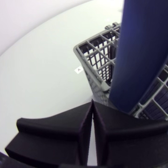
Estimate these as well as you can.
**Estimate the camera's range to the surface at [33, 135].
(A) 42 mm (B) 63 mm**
A

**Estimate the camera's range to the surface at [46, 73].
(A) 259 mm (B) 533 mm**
A

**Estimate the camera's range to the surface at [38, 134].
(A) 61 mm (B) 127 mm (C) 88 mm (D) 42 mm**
D

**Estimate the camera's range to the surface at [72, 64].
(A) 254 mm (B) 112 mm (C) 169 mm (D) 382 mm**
A

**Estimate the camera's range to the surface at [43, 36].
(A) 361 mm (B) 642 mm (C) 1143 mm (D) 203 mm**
A

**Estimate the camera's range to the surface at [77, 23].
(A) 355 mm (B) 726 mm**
A

